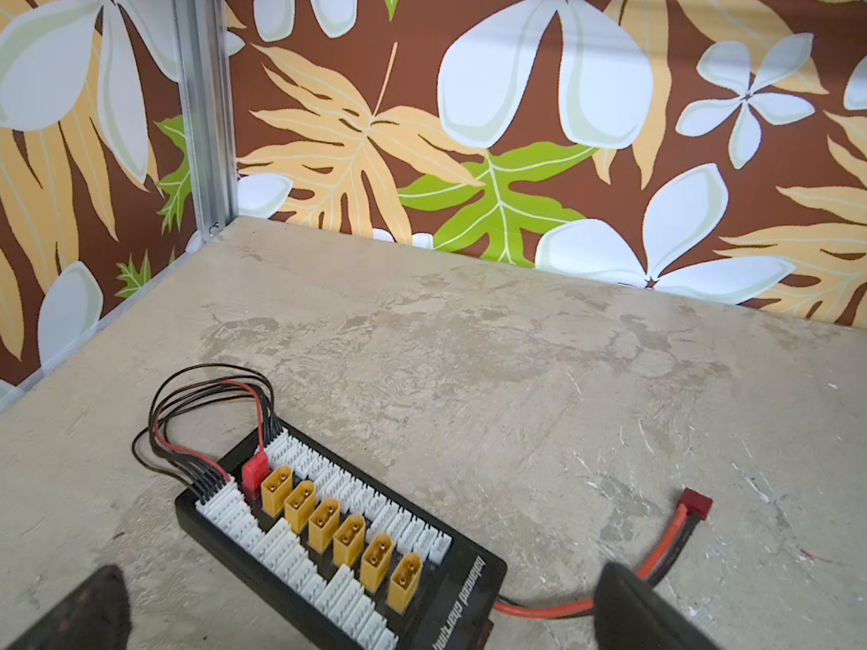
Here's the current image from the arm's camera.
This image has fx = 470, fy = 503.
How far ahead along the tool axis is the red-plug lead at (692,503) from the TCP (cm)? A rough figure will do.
12 cm
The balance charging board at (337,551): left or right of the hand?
left
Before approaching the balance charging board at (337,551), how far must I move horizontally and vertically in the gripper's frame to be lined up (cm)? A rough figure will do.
1 cm to the left, then 8 cm down
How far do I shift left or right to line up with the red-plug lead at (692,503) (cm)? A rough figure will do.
17 cm to the right
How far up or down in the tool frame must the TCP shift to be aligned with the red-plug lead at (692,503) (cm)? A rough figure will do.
10 cm down
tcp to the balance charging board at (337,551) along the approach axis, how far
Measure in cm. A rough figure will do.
8 cm
